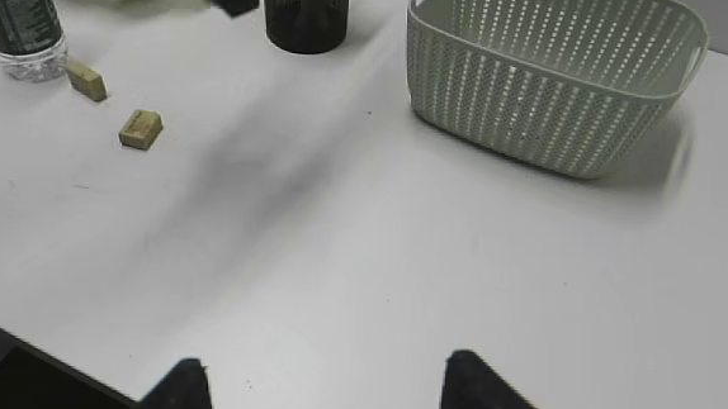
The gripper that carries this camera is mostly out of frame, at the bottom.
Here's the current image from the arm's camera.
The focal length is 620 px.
Question: Which side would I find the basket near x=553, y=77 on relative to my fingers, left or right?
Answer: Right.

Question: The small yellowish eraser near x=145, y=124 sideways from the fingers: how far?
Answer: 5.3 inches to the left.

Question: How deep is the small yellowish eraser near x=145, y=124 relative to the fingertips, in the gripper's pointing direction?
Answer: 15.4 inches.

Question: camera to the basket near x=553, y=77 distance pls
Answer: 16.5 inches.

Question: Is the basket near x=553, y=77 higher or lower than the gripper's aim point in the wrist camera, and by what distance?
Answer: 0.7 inches up.

